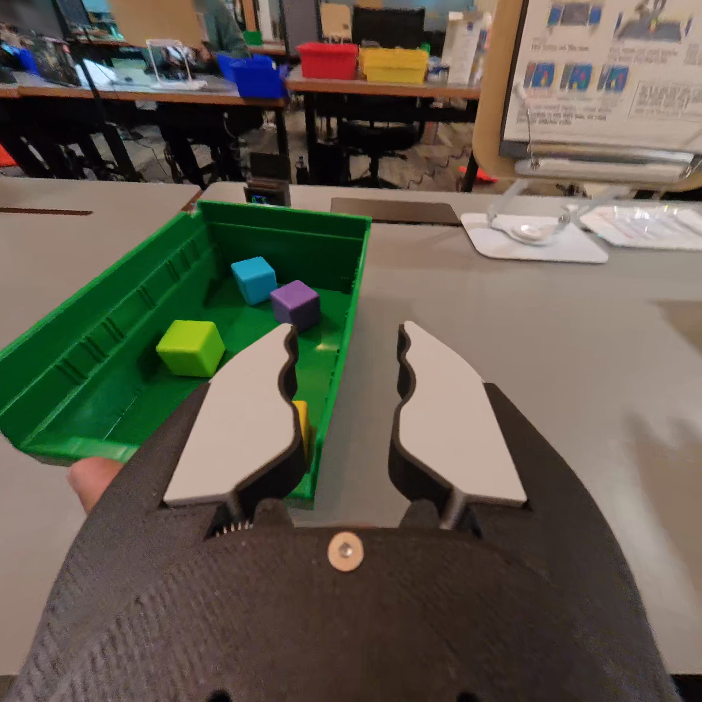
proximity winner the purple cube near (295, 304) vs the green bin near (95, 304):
green bin
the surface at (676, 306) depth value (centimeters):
42
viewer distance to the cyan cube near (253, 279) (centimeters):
35
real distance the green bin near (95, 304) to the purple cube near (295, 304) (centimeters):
17
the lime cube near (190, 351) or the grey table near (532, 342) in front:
lime cube
